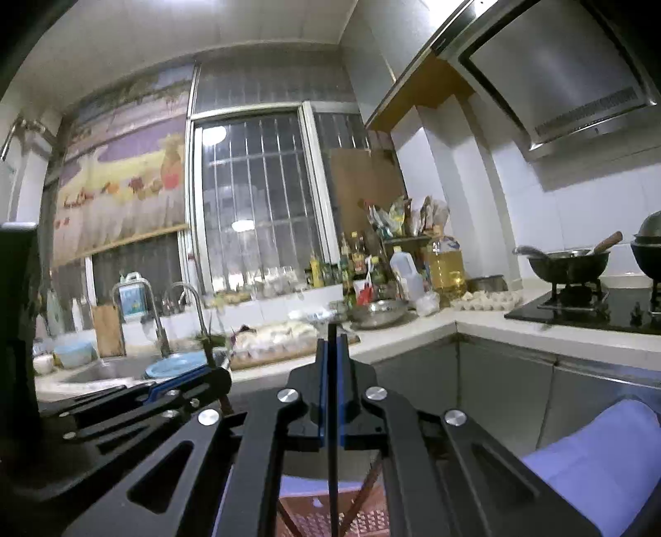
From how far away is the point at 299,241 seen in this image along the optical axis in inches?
56.23

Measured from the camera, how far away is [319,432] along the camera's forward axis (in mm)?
69

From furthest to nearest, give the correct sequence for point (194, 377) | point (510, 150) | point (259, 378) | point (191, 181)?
point (191, 181)
point (510, 150)
point (259, 378)
point (194, 377)

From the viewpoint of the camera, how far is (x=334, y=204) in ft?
4.380

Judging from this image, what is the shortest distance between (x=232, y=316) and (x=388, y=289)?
0.703 metres

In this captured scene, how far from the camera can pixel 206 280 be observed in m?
1.189

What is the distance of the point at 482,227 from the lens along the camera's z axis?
1.042m

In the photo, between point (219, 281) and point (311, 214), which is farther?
point (311, 214)

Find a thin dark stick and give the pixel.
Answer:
[333,455]

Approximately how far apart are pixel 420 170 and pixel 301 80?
103.9 cm

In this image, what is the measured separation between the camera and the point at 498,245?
97.6cm

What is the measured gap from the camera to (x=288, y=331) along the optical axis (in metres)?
0.801

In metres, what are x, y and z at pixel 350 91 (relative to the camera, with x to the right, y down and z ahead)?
(0.125, -1.328, 1.395)

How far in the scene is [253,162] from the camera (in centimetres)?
136.0

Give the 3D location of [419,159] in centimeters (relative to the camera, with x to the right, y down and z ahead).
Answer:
(45.6, -64.5, 116.8)

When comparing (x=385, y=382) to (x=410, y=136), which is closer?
(x=385, y=382)

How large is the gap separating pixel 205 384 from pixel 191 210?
1286 mm

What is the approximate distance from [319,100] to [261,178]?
650 mm
